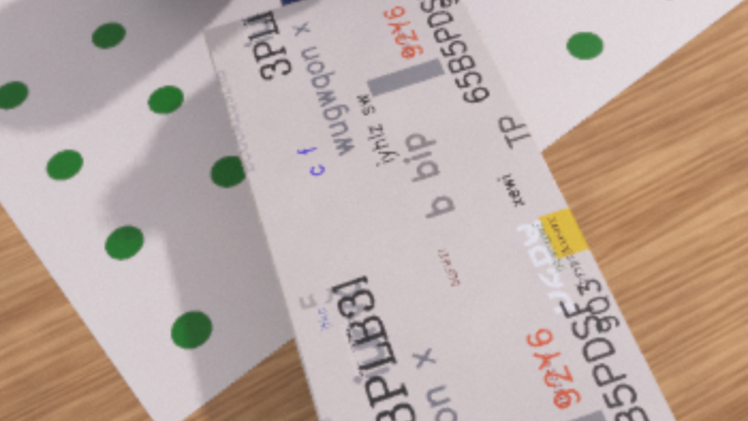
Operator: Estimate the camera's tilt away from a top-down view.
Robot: 33°
